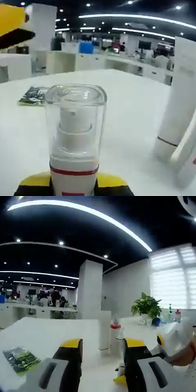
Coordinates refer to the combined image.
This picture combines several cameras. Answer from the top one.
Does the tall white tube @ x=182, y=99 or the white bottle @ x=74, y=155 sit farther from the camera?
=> the tall white tube
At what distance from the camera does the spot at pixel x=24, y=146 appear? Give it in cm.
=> 19.2 centimeters
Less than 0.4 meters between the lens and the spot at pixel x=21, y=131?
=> yes
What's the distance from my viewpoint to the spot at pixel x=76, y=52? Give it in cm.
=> 307.0 centimeters
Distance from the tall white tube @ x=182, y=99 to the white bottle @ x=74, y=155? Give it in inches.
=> 6.3 inches
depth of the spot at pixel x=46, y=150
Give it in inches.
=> 7.7 inches
